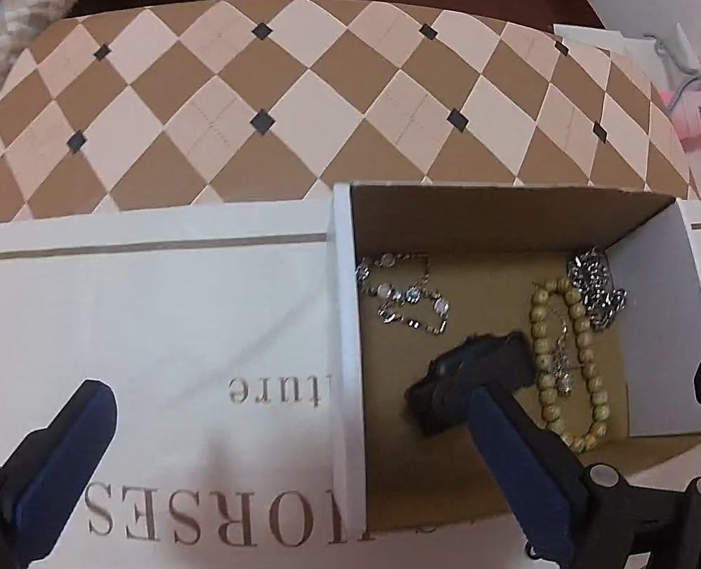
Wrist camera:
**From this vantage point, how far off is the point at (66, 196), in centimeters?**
21.3

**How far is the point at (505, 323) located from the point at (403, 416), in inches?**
2.9

